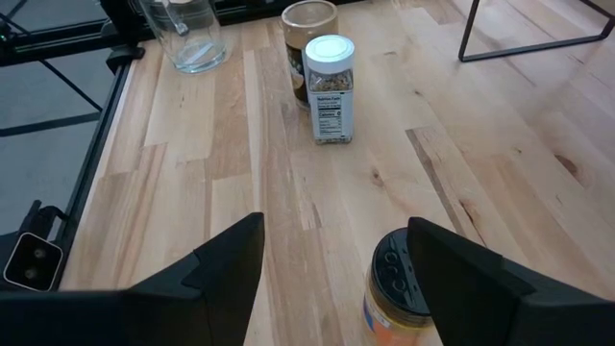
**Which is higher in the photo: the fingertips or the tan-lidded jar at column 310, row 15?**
the tan-lidded jar at column 310, row 15

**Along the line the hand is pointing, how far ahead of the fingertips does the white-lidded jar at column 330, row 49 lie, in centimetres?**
20.6cm

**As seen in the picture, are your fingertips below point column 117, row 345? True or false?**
false

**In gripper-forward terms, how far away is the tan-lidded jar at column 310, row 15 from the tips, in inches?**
10.5in

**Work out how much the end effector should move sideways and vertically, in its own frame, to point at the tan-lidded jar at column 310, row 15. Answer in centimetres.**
left: 0.9cm, up: 9.8cm

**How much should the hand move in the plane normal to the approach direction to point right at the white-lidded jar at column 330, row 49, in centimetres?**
right: 0.8cm, up: 6.4cm

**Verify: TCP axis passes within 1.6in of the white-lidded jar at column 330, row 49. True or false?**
false

